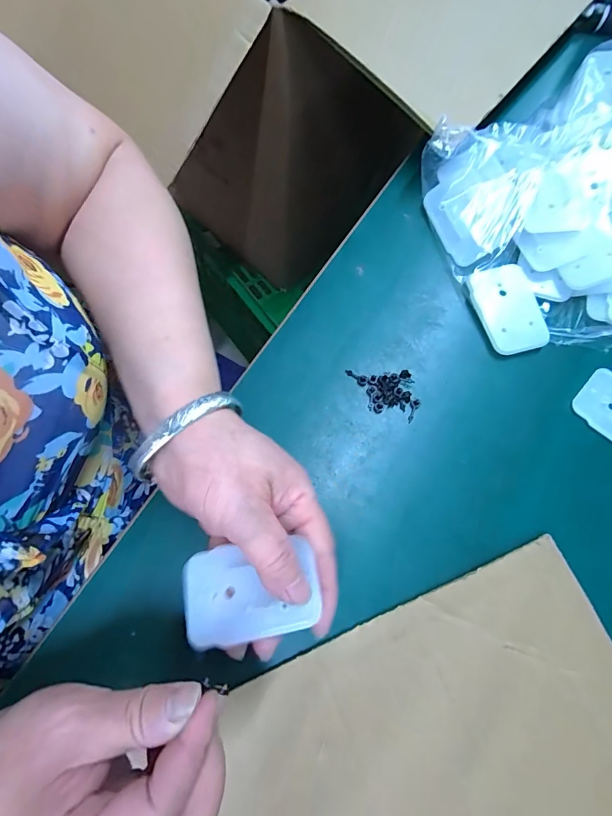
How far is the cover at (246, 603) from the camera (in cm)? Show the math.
Opposite edges: (183, 601), (319, 581)
Real size ≈ 7.0 cm
Apparent size = √((319 - 183)² + (601 - 581)²) = 137 px
Focal length ≈ 390 px
Distance = focal length · real size / apparent size = 390 · 7.0 / 137 = 19.9 cm
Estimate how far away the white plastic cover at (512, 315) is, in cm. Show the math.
Opposite edges: (491, 268), (524, 352)
Real size ≈ 6.8 cm
Apparent size = √((524 - 491)² + (352 - 268)²) = 90 px
Distance = focal length · real size / apparent size = 390 · 6.8 / 90 = 29.5 cm
